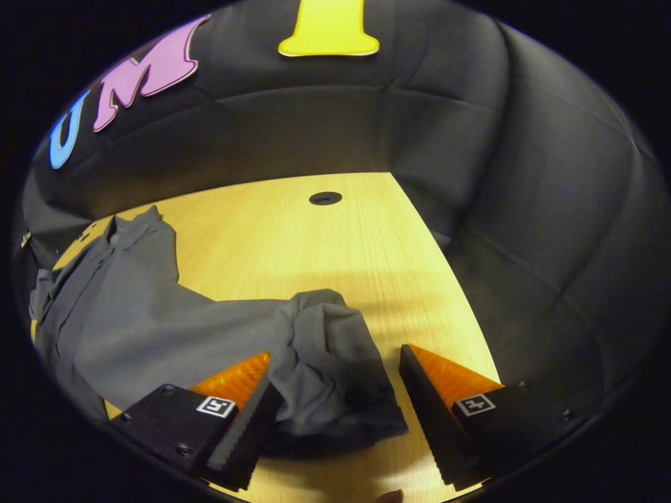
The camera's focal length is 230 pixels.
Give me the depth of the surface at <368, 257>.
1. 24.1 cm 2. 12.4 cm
1.
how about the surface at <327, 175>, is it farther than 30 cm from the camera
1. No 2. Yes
2.
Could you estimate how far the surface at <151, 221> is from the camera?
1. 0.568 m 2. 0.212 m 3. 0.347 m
3.
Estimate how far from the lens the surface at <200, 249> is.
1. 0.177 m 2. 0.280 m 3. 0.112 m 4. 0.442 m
2.
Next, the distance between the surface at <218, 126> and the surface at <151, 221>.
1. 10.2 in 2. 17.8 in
1.
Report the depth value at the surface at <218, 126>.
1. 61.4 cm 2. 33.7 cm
2.
